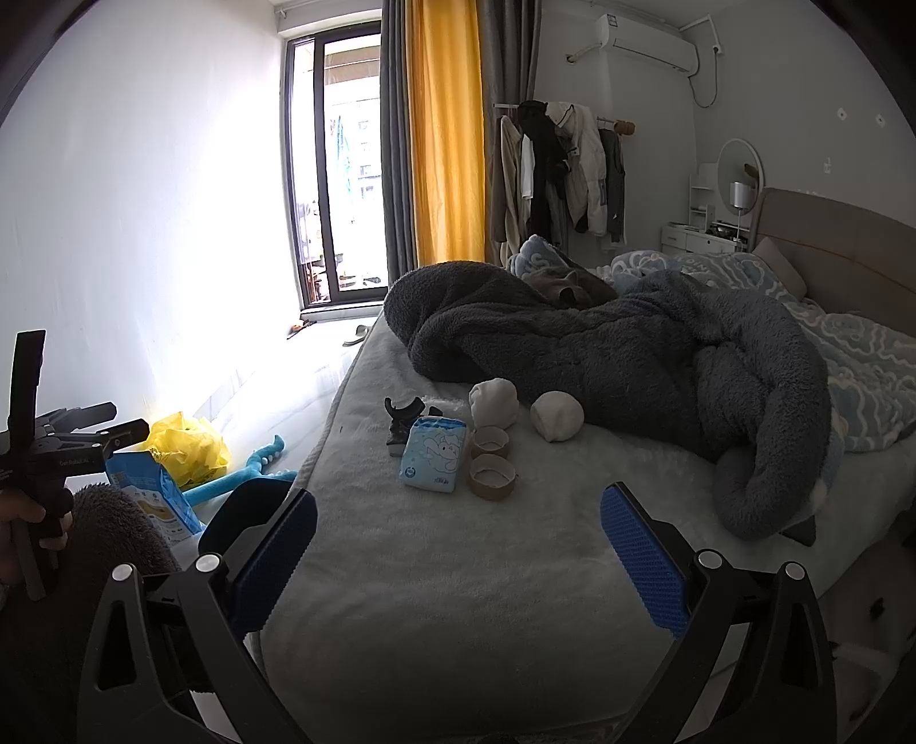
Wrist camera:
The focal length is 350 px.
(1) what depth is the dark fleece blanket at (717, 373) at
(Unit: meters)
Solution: Around 0.336 m.
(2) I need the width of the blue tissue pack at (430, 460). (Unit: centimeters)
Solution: I'd put it at 5.8 cm.
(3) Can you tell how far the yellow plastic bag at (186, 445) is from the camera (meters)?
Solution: The depth is 0.888 m.
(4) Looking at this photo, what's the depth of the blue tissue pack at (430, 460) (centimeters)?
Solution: I'd estimate 33.9 cm.
